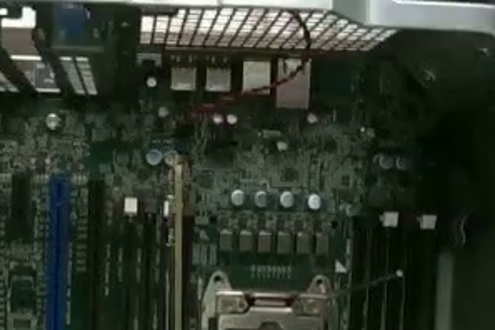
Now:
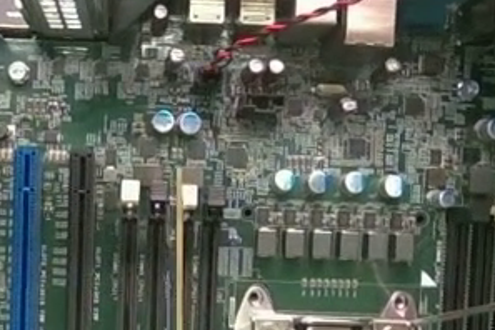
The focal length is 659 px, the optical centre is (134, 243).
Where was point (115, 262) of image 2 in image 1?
[120, 254]
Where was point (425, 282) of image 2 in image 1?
[339, 268]
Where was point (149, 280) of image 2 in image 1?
[143, 267]
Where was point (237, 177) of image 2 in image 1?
[206, 195]
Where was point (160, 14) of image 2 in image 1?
[151, 83]
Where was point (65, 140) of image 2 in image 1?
[85, 169]
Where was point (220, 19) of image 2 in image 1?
[193, 86]
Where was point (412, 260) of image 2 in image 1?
[328, 253]
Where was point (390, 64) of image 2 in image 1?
[310, 117]
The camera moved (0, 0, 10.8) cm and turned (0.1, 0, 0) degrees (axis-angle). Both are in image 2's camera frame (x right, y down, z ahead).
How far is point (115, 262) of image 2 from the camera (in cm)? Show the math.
Match in image 1: (120, 254)
Lens distortion: small
Corrected for the turn = (120, 254) rotated by (-0.1, 0, 0) degrees = (120, 255)
Disparity in y = 255 − 262 = -7 px, too small to triangulate
Estimated depth ≈ 25.4 cm
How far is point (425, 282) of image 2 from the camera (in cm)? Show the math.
Match in image 1: (339, 268)
Lens distortion: small
Corrected for the turn = (339, 268) rotated by (-0.1, 0, 0) degrees = (339, 269)
Disparity in x = 339 − 425 = -86 px
Pixels from centre = 339 − 134 = 205 px
Depth = (focal length × move right − pixels from centre × move ahead) ÷ disparity = (659 × 0 − 205 × 10.8) ÷ (-86) = (0 − 2214) ÷ (-86) = -2214 ÷ (-86) = 25.7 cm
